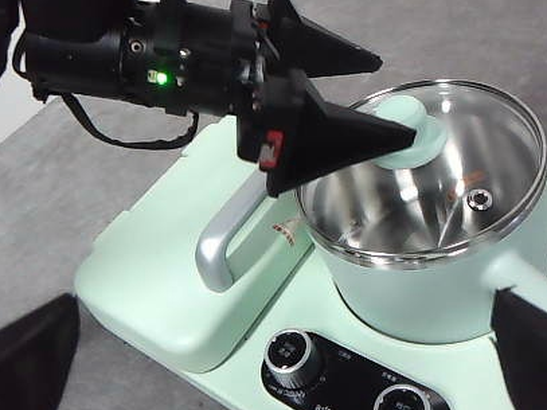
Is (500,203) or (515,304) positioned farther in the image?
(500,203)

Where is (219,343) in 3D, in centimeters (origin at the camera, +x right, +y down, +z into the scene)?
(-3.7, 9.6, 43.1)

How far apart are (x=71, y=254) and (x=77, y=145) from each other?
216 millimetres

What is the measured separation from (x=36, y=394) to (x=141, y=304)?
36.1 centimetres

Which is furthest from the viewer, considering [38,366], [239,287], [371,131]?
[239,287]

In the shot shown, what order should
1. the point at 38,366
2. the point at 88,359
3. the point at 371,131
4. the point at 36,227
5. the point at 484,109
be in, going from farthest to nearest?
the point at 36,227 → the point at 88,359 → the point at 484,109 → the point at 371,131 → the point at 38,366

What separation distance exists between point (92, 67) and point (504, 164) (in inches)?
9.60

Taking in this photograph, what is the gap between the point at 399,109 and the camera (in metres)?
0.355

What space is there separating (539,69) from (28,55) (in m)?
0.509

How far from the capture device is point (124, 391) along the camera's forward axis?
1.729 feet

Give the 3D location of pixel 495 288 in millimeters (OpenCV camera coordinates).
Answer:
(124, 46, 340)

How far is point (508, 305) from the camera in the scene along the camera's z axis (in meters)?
0.114

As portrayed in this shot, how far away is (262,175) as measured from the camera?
455 millimetres

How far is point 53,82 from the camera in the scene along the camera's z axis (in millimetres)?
302

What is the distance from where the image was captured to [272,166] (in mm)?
323

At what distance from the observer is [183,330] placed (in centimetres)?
43.2

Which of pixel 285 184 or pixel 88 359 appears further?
pixel 88 359

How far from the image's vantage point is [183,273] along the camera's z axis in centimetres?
46.7

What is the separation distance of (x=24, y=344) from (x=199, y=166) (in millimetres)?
459

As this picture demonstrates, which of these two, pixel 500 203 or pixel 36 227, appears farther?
pixel 36 227

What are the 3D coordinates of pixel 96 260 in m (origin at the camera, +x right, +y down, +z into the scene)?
(-0.149, 0.046, 0.517)

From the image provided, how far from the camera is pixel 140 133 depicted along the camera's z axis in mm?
806

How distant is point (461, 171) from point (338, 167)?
90 millimetres
